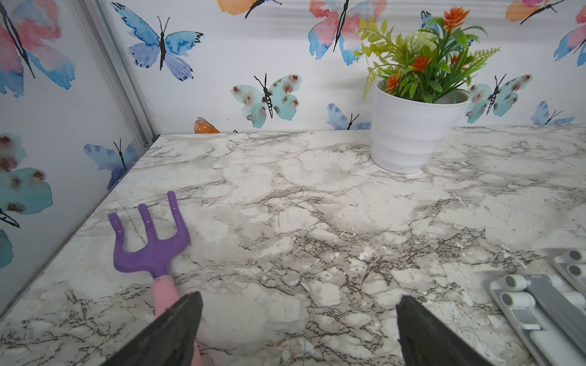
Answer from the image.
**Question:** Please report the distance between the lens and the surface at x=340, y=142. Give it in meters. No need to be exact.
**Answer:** 0.43 meters.

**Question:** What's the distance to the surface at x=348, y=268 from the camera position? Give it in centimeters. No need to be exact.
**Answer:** 22 centimeters.

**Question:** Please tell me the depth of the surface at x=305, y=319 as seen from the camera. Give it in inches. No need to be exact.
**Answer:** 7 inches.

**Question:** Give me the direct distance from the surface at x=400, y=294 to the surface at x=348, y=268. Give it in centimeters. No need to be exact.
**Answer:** 5 centimeters.

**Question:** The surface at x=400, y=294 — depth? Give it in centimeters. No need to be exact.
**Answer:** 20 centimeters.

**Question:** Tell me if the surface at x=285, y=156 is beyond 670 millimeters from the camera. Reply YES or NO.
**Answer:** NO.

